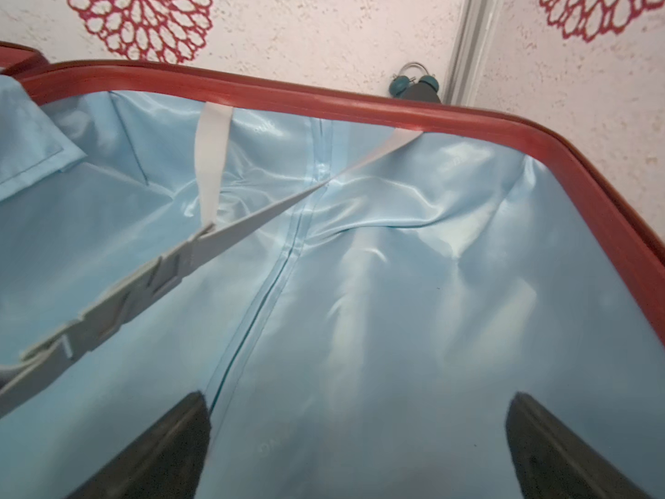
Camera distance of point [33, 5]?
Around 40.8 centimeters.

Camera distance of point [428, 0]?
Around 43.3 centimeters.

Camera distance of point [32, 455]?
Around 19.0 centimeters.

Camera distance of point [436, 92]?
Around 47.8 centimeters.

Camera distance of point [635, 242]?
Around 12.7 centimeters.

Camera distance of point [359, 394]?
Around 20.7 centimeters.

Judge whether point [22, 166] lies more than 18 centimeters away from the camera.
Yes.

